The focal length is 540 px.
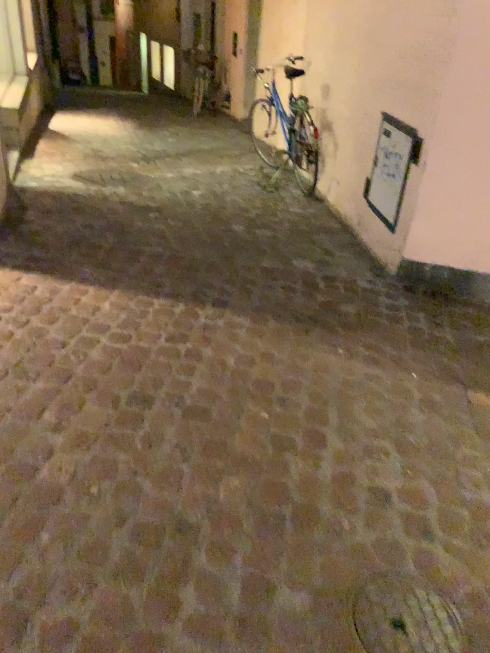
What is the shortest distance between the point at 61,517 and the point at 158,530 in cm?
27

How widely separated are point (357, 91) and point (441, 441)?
2543 mm

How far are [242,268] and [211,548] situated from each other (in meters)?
1.80

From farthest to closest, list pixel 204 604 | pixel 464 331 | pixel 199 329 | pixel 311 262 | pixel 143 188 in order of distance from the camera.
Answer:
pixel 143 188
pixel 311 262
pixel 464 331
pixel 199 329
pixel 204 604

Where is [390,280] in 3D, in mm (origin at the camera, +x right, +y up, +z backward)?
(816, 217, -3010)

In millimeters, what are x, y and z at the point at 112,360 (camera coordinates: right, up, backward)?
(-518, -158, -2123)

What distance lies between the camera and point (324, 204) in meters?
4.25

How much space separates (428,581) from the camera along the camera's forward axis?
145cm

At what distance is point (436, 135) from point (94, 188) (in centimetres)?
267

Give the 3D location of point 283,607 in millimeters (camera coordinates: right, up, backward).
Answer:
(97, -708, -1328)

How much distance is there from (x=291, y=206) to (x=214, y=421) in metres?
2.69

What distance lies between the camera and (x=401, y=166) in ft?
9.57

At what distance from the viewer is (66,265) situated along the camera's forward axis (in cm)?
283

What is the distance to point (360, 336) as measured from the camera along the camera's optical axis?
2.47 m

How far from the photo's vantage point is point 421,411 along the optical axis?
206cm

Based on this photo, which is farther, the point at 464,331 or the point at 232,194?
the point at 232,194

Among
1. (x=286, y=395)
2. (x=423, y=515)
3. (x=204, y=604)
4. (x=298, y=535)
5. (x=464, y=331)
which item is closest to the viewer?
(x=204, y=604)

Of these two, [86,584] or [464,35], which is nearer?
[86,584]

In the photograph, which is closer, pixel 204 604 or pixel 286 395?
pixel 204 604

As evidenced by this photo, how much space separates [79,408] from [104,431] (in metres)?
0.15

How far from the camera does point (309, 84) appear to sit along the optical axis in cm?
487

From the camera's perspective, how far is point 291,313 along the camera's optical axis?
2584 mm

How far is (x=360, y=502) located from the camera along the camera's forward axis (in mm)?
1639
